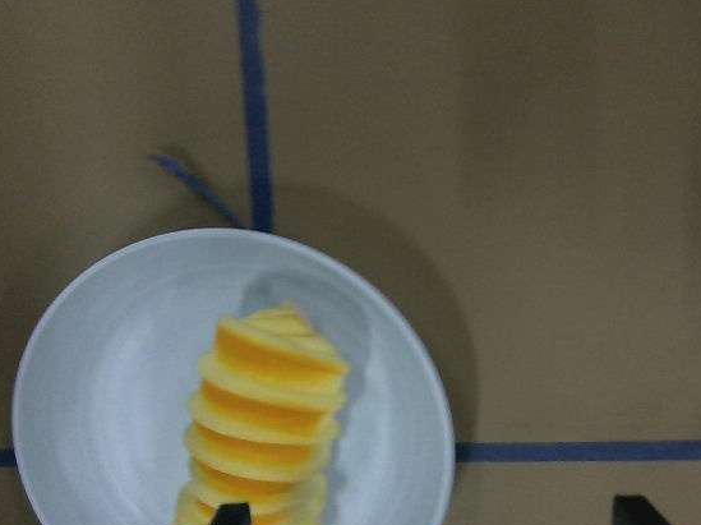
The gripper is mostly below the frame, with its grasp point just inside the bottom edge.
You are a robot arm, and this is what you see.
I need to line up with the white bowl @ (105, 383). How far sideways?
0.144 m to the left
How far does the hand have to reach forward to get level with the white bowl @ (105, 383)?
0.121 m
